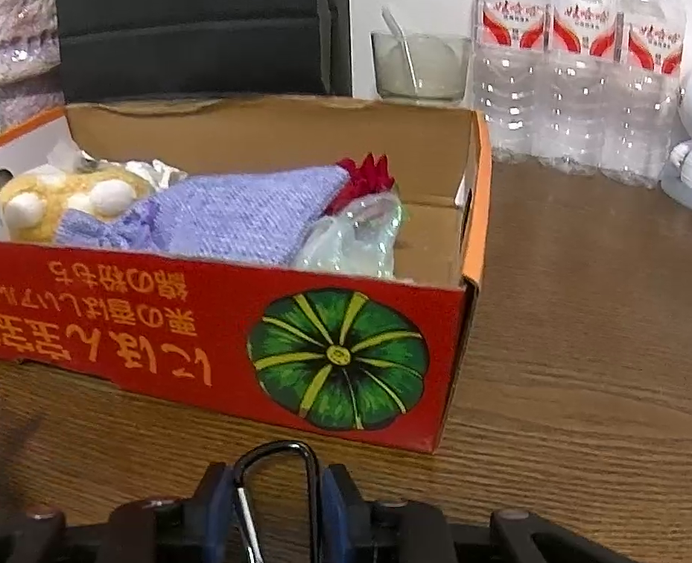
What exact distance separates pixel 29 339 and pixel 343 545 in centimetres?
18.9

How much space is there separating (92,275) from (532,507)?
0.579 feet

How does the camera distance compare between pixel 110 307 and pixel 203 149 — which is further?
pixel 203 149

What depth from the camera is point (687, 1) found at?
0.402 metres

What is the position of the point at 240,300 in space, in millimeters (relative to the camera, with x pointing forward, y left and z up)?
(173, 33, -6)

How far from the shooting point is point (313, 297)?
16.6cm

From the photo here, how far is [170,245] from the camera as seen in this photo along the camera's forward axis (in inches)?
8.71

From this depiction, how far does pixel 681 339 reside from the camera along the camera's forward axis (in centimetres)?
26.2

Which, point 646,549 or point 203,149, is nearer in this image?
point 646,549

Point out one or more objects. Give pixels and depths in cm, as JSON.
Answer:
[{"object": "black metal carabiner clip", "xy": [280, 528], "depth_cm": 15.4}]

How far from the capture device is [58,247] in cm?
18.0

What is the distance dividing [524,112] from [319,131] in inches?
8.13

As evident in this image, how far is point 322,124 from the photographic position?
0.368 metres

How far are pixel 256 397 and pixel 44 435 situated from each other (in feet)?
0.300

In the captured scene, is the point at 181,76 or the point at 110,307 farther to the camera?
the point at 181,76

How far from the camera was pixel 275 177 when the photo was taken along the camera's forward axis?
0.782 ft

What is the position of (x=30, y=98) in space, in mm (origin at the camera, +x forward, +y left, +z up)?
(493, 323, 204)

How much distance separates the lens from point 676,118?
42.8cm
